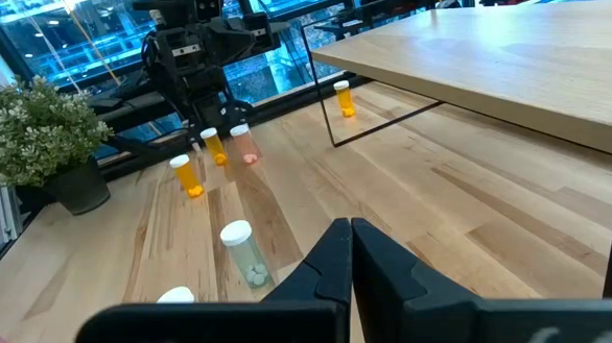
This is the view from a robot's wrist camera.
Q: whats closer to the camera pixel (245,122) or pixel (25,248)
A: pixel (25,248)
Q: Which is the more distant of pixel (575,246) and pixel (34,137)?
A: pixel (34,137)
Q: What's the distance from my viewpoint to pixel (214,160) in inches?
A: 23.3 in
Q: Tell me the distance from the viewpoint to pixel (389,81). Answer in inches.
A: 10.9 in
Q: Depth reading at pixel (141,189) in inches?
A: 23.7 in
